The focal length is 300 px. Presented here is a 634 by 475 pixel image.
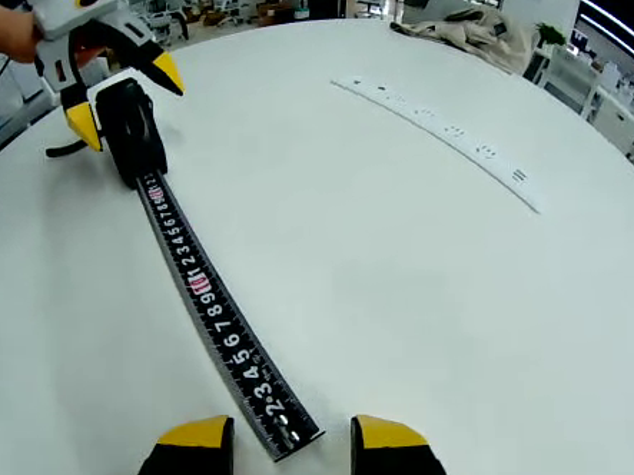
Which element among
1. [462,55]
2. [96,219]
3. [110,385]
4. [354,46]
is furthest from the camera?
[462,55]

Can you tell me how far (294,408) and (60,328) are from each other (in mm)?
170

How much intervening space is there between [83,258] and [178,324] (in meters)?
0.110

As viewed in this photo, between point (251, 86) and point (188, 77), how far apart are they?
13.7cm

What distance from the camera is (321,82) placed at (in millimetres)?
372

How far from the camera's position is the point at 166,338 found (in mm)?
150

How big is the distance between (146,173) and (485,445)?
1.011ft

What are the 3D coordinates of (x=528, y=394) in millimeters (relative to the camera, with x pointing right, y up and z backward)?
(132, -88, -132)

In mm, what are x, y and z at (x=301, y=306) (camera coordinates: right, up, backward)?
(-9, -39, -167)

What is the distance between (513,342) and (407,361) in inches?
3.01

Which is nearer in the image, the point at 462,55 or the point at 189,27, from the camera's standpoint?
the point at 462,55

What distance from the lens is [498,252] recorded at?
19.9 centimetres

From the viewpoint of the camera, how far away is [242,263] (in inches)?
7.24

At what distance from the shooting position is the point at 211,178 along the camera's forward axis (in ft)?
0.775

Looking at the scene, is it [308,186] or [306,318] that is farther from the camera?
[308,186]

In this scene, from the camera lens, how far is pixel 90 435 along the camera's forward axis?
106mm

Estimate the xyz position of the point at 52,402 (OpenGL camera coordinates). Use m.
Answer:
(-0.165, -0.098, -0.113)

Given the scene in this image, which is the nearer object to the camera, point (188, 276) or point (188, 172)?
point (188, 276)

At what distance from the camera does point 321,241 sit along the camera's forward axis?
0.648 ft

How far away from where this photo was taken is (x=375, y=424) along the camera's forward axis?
9.4 centimetres

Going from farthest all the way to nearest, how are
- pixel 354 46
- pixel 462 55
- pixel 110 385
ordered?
pixel 462 55
pixel 354 46
pixel 110 385

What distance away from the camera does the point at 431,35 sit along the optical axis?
25.87 inches

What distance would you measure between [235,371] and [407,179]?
7.70 inches
